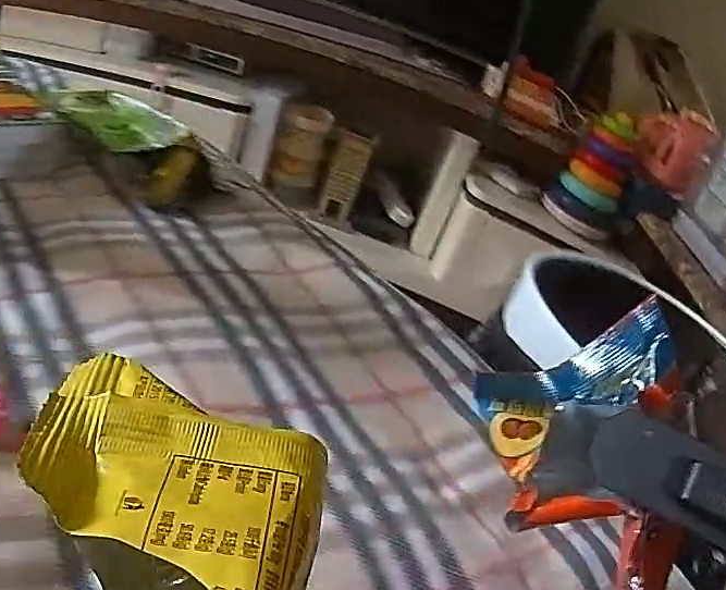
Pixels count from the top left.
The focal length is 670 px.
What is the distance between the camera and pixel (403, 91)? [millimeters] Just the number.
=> 1037
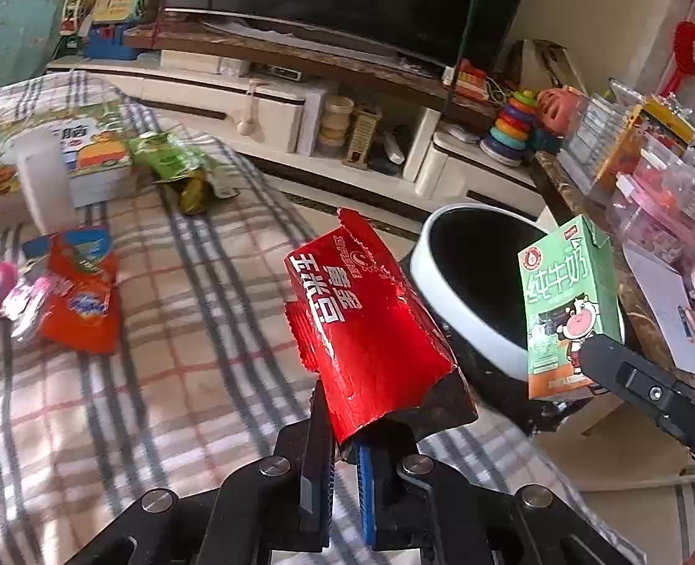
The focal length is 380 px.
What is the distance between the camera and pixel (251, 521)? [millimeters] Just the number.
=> 60
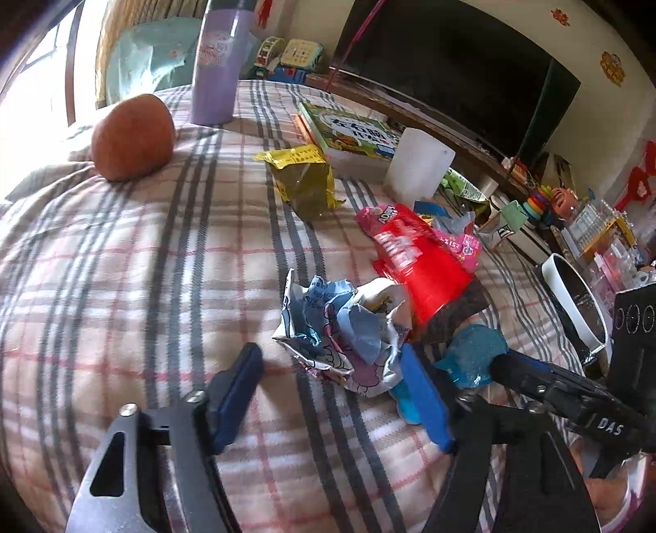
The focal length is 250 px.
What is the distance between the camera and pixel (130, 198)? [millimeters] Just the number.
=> 172
